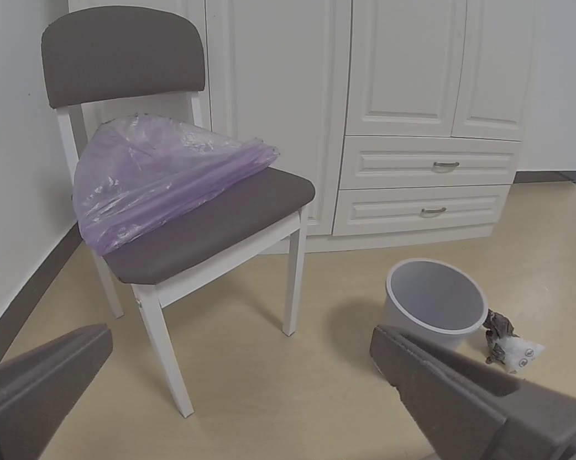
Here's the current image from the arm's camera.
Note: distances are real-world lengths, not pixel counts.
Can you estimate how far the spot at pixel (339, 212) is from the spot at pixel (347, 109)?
35.2 cm.
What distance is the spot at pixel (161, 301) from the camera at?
36.8 cm.
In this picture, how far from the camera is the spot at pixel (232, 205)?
45.3 cm.
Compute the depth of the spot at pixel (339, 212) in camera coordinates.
99.3 cm.
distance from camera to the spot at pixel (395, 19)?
66.9 cm.
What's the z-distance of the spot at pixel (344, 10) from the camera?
63.9 cm.
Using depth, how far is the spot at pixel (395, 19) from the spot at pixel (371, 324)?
87.0 cm.
